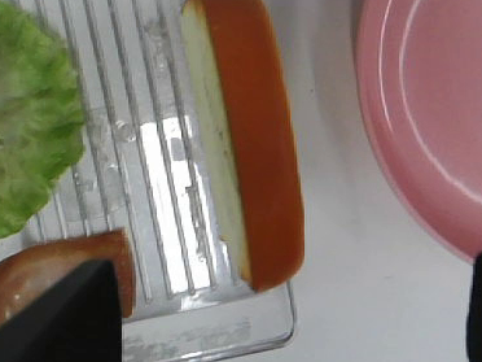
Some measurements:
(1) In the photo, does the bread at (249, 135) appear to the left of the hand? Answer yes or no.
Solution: yes
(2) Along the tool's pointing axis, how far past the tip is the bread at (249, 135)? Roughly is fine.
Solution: Approximately 7 cm.
